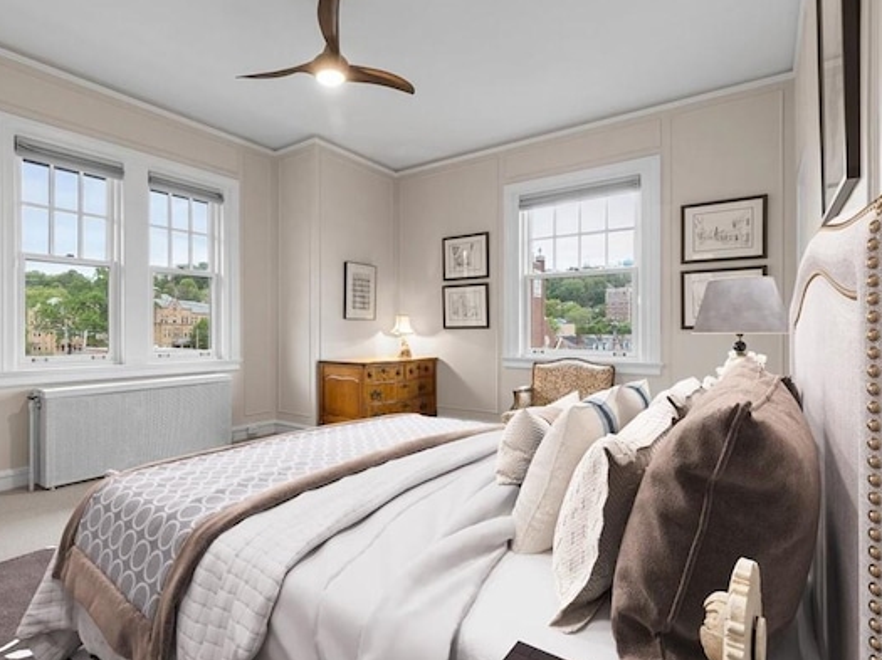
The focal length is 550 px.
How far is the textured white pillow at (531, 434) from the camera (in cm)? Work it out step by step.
Edge pixels: (571, 391), (505, 485)
Actual size ≈ 32.4 cm
Apparent size = √((571 - 505)² + (485 - 391)²) = 115 px
Distance from the camera = focal length × actual size / apparent size = 550 × 32.4 / 115 = 155.0 cm
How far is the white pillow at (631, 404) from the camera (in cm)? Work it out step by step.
Edge pixels: (621, 384), (621, 429)
Actual size ≈ 14.3 cm
Apparent size = 429 - 384 = 45 px
Distance from the camera = focal length × actual size / apparent size = 550 × 14.3 / 45 = 174.8 cm
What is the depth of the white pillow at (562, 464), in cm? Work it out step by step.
Edge pixels: (594, 402), (516, 552)
Actual size ≈ 39.7 cm
Apparent size = √((594 - 516)² + (552 - 402)²) = 169 px
Distance from the camera = focal length × actual size / apparent size = 550 × 39.7 / 169 = 129.2 cm
